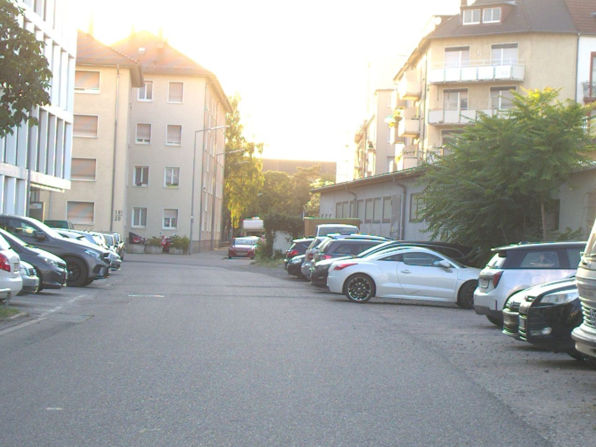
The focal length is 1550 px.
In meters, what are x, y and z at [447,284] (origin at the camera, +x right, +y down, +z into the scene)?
(3.40, 1.37, 35.22)

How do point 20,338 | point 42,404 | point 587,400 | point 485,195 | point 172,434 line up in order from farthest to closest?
point 485,195 → point 20,338 → point 587,400 → point 42,404 → point 172,434

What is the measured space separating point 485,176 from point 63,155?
3982 cm

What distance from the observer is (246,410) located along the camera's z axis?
13307 millimetres

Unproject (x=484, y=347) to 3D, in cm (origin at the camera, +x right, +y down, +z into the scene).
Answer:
(262, 174, 2182)

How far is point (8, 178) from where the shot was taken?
203 ft

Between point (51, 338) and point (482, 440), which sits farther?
point (51, 338)

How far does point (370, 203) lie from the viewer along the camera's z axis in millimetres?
69066

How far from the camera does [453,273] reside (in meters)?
35.2

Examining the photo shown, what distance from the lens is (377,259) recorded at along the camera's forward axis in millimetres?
35502

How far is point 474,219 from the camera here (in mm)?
40311

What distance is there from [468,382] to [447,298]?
62.4 ft

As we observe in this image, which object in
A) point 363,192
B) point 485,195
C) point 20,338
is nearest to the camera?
point 20,338

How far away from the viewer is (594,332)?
53.2ft

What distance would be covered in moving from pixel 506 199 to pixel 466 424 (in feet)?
84.1

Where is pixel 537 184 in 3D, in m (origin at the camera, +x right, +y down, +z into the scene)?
(5.63, -0.90, 36.52)

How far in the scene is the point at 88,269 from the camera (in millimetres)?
39479

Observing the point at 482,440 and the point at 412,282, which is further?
the point at 412,282

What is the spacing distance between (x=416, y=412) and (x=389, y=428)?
4.22 ft

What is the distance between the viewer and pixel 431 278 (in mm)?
35267

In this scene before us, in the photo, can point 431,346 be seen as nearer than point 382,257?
Yes

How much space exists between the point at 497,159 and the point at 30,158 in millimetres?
32700

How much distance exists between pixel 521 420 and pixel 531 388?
306cm
